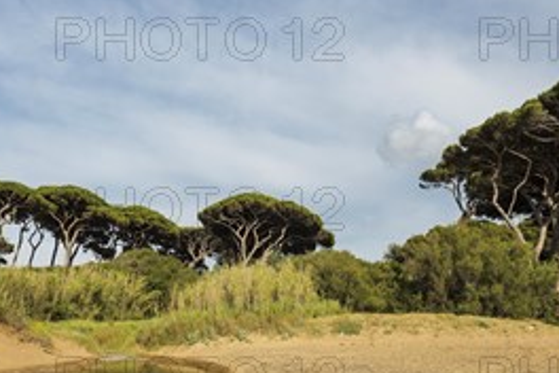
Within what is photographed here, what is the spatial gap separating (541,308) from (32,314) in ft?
71.0

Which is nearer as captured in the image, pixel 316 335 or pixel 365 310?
pixel 316 335

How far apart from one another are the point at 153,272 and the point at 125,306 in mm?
7469

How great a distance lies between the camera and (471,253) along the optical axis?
80.6 feet

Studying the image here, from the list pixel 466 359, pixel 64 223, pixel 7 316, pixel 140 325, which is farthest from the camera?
pixel 64 223

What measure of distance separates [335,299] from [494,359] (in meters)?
13.1

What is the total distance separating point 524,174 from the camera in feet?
99.1

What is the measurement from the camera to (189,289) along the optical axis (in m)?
27.1

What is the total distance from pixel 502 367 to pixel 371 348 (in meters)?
5.54

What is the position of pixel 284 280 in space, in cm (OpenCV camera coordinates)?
(22, 435, 2580)

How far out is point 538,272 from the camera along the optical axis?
2409 centimetres

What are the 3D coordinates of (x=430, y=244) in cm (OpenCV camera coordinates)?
(666, 270, 2571)

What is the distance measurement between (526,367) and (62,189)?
34.3 m

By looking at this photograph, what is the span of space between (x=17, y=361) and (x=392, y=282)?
55.1ft

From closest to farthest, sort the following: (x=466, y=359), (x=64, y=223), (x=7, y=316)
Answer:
(x=466, y=359) < (x=7, y=316) < (x=64, y=223)

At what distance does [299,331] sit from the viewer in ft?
69.9

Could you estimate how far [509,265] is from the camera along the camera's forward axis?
23898mm

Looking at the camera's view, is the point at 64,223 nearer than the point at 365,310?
No

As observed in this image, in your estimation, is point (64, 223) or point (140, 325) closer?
point (140, 325)

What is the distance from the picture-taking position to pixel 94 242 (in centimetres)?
4397

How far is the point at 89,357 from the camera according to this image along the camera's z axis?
18807 mm

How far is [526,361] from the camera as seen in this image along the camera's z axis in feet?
45.3

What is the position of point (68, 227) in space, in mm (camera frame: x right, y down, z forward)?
(-15234, 3146, 41413)
